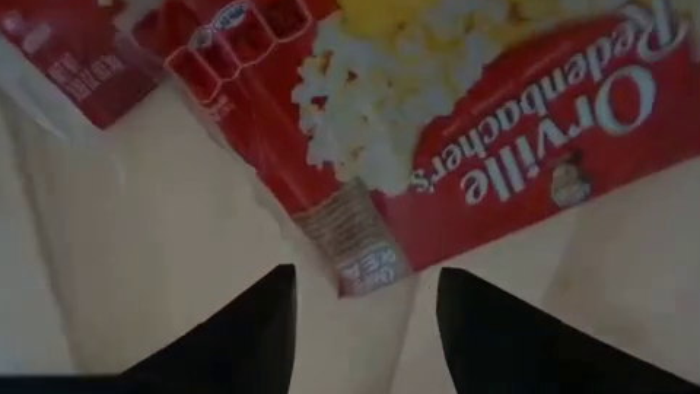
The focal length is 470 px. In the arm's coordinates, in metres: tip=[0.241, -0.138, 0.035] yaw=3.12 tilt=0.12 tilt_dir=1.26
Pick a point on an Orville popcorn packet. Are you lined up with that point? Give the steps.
Orville popcorn packet: pixel (446, 83)
Going straight down, the gripper lands at: (368, 234)
Offset right in the image ≈ 0.017 m
Offset up in the image ≈ 0.041 m
Image right, in the arm's axes = (cos(yaw), sin(yaw)) = (cos(3.12), sin(3.12)) = (-1.000, 0.022)
Image up, in the arm's axes = (-sin(yaw), cos(yaw)) = (-0.022, -1.000)
Move = offset right × image right + offset up × image up = 0.017 × (-1.000, 0.022) + 0.041 × (-0.022, -1.000) = (-0.018, -0.041) m
New position = tip + move = (0.241, -0.138) + (-0.018, -0.041) = (0.223, -0.179) m
Distance to move = √((-0.018)² + (-0.041)²) = 0.045 m
Lined up (within 0.02 m)? 0.045 ≥ 0.02, so no
